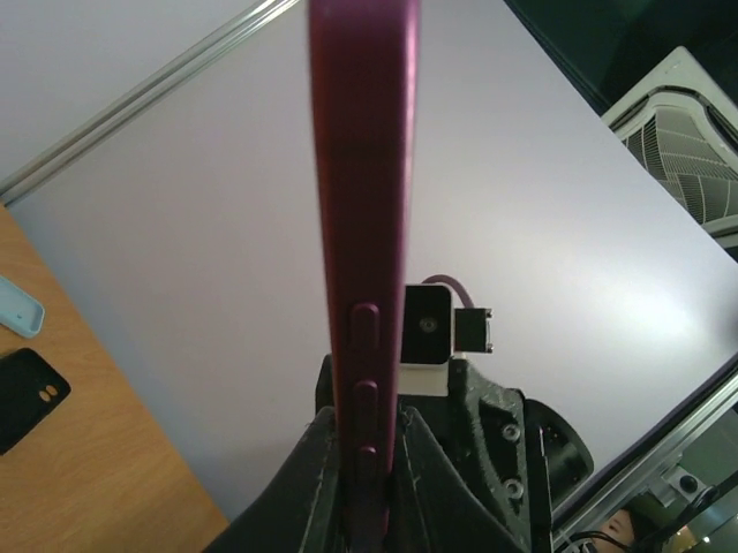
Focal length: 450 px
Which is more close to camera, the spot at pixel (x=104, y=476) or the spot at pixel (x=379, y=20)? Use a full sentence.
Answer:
Between the spot at pixel (x=104, y=476) and the spot at pixel (x=379, y=20), the lens is nearest to the spot at pixel (x=379, y=20).
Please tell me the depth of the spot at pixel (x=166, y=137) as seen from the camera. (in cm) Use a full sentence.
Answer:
Seen from the camera, the spot at pixel (x=166, y=137) lies at a depth of 79.2 cm.
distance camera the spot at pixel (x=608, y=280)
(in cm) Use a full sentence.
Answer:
The z-distance from the camera to the spot at pixel (x=608, y=280) is 73.7 cm.
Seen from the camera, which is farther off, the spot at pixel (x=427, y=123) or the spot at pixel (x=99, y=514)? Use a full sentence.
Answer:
Comparing the spot at pixel (x=427, y=123) with the spot at pixel (x=99, y=514), the object at greater depth is the spot at pixel (x=427, y=123).
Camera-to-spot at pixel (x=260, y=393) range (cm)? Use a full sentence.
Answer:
The spot at pixel (x=260, y=393) appears at a camera distance of 72.9 cm.
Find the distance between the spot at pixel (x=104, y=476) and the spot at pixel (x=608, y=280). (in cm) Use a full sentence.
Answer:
A string stretched from the spot at pixel (x=104, y=476) to the spot at pixel (x=608, y=280) would measure 76.6 cm.
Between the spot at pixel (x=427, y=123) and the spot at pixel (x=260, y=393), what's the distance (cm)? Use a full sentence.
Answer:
The distance separating the spot at pixel (x=427, y=123) and the spot at pixel (x=260, y=393) is roughly 53.1 cm.
